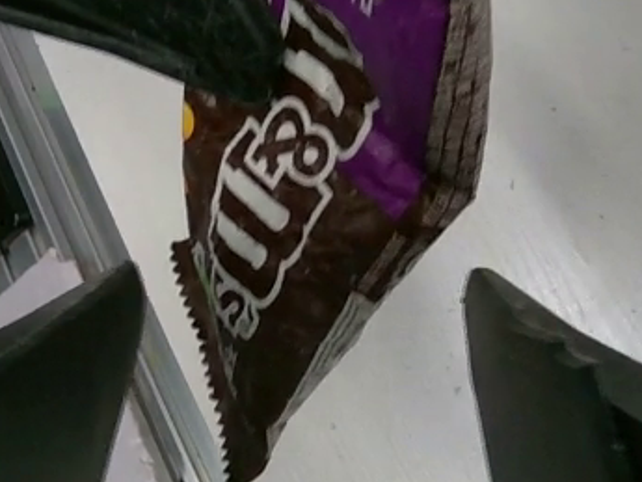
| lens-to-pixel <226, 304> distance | 13.6 cm |
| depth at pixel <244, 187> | 12.5 cm |
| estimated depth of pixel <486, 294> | 13.7 cm |
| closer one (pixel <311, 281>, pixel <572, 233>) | Pixel <311, 281> |
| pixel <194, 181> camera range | 13.6 cm |
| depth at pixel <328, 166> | 11.2 cm |
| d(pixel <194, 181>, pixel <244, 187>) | 1.5 cm |
